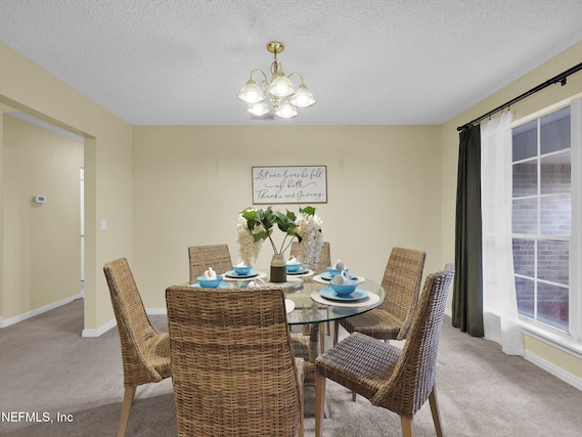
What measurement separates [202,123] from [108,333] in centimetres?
258

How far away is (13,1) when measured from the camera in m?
1.73

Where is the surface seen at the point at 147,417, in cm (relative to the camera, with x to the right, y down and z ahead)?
(-87, 121, 191)

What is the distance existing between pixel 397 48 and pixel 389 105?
1.17m

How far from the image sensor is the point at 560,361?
2387 millimetres

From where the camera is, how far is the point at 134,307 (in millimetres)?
1832

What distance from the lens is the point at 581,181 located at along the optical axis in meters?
2.33

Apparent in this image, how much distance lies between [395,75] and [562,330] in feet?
8.06

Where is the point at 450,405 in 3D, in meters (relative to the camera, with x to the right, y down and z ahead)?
(1.01, 1.19, 2.02)

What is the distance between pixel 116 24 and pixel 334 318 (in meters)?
2.14

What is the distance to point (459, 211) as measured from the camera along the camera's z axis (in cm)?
340

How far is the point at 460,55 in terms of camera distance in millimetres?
2349

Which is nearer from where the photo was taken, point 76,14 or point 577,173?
point 76,14

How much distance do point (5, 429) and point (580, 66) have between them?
13.7 feet

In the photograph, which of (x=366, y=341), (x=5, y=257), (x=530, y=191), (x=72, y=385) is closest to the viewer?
(x=366, y=341)

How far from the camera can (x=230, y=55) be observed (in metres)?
2.29

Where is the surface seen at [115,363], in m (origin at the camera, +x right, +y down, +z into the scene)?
(-1.46, 1.21, 2.61)

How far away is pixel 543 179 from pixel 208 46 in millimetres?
2898

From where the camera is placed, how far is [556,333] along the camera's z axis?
253cm

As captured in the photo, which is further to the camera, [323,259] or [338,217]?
[338,217]

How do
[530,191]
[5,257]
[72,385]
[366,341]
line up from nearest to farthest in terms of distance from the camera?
[366,341] → [72,385] → [530,191] → [5,257]

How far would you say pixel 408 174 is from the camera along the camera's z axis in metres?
4.05

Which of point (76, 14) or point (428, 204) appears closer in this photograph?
point (76, 14)
